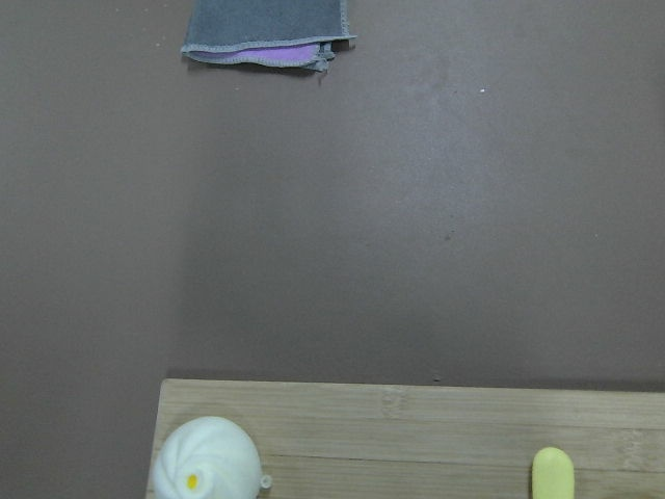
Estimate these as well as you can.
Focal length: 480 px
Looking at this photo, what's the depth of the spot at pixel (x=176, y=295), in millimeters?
335 mm
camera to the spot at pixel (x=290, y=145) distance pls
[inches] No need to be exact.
14 in
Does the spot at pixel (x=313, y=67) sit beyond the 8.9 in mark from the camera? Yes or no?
yes
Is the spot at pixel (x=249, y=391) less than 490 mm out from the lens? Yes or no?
yes
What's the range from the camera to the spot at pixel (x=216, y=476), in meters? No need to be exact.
0.25 m
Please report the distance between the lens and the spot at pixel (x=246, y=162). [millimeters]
363 mm
